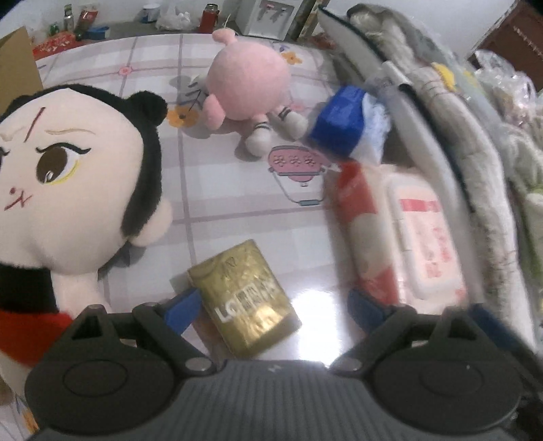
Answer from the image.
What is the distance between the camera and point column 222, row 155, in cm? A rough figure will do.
24 centimetres.
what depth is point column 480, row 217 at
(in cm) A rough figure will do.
21 centimetres.
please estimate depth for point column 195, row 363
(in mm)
60 millimetres.
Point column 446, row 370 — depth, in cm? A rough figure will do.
5 centimetres.
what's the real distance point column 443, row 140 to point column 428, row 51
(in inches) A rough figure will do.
6 inches.
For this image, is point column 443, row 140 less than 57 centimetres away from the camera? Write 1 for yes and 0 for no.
1
